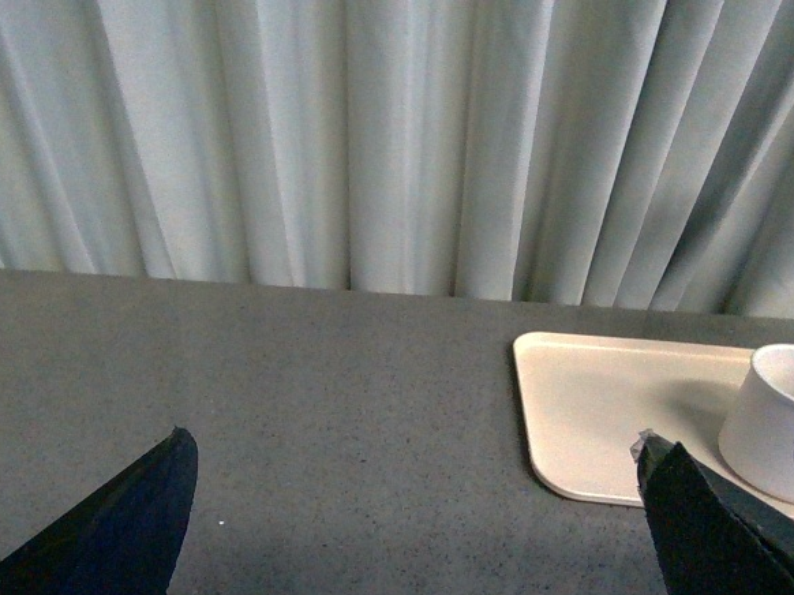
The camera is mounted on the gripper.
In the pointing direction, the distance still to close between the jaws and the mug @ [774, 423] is 213 millimeters.
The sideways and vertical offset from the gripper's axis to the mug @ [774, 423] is 274 millimeters right and 168 millimeters down.
